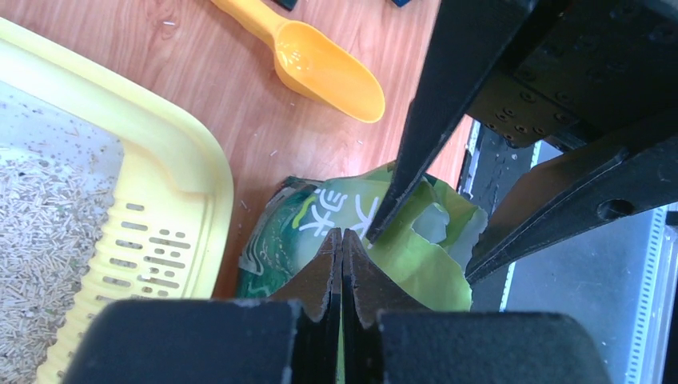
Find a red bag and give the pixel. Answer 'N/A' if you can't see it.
N/A
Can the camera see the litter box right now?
yep
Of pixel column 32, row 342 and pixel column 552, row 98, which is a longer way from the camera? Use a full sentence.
Of pixel column 32, row 342 and pixel column 552, row 98, the one farther from the camera is pixel column 32, row 342.
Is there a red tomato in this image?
nope
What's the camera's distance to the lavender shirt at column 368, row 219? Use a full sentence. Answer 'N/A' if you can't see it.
N/A
